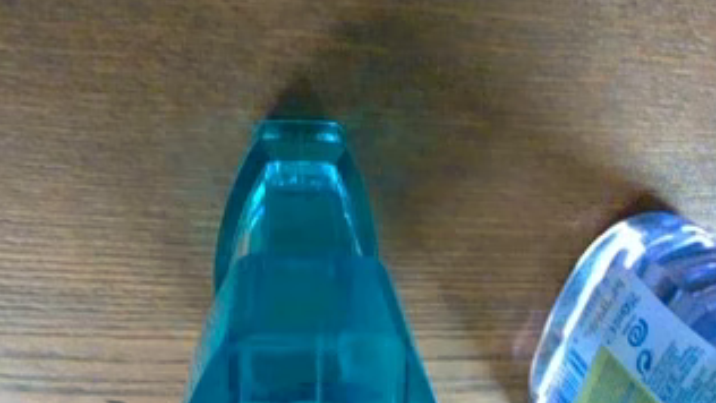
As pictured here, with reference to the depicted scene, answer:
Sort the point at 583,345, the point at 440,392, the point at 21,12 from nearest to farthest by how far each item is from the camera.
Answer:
the point at 21,12 → the point at 583,345 → the point at 440,392

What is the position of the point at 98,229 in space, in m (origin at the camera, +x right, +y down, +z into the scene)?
(-0.073, 0.008, 0.203)

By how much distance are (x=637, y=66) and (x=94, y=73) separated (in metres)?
0.148

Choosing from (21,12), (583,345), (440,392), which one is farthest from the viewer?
(440,392)

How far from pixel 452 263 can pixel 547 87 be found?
2.24 inches

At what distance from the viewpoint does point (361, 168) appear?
0.207 meters

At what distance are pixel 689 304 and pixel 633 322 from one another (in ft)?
0.051

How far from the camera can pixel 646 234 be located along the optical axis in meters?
0.211

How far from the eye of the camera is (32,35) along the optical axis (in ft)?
0.610

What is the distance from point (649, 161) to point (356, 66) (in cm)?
9.0

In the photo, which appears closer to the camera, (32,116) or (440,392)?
(32,116)

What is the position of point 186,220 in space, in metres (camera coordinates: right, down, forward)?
(-0.049, 0.005, 0.206)

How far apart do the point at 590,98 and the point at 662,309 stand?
0.202 feet

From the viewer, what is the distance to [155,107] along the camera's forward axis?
19.5 cm

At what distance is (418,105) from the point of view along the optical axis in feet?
0.669

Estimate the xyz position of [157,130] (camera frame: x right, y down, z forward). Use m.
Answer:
(-0.055, -0.019, 0.197)

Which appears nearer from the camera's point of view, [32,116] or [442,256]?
[32,116]

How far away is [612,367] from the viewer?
7.48 inches

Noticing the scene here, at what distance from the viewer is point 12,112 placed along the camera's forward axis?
7.51 inches

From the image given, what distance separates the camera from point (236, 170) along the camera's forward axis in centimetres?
20.2

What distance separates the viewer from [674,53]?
0.209 meters

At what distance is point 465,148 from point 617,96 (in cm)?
4.5
